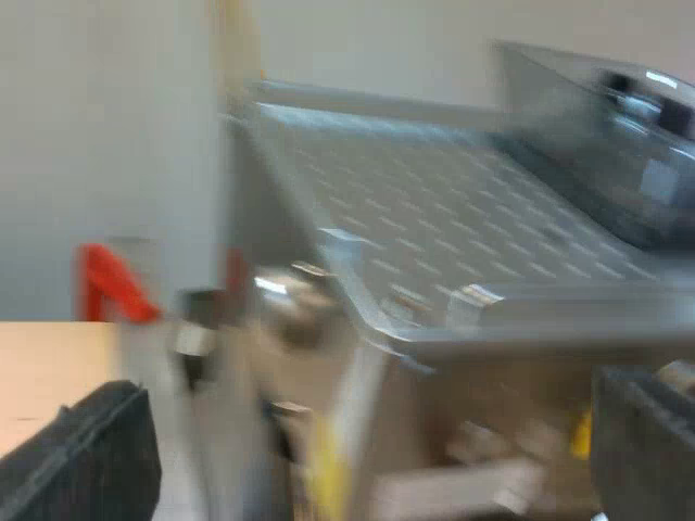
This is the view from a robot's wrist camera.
1. Please report the distance between the lens and the pale wooden worktop at x=43, y=369. Measure in centimetres.
62.1 centimeters.
2. Please verify whether the lens is less than 56 centimeters from the point at x=173, y=263.
No.
3. Quick one: depth of the point at x=352, y=350, in centimetres?
22.3 centimeters.
4. Measure how much further back the point at x=177, y=53 is relative to the point at x=542, y=456. Measure in centimetres.
32.5 centimeters.
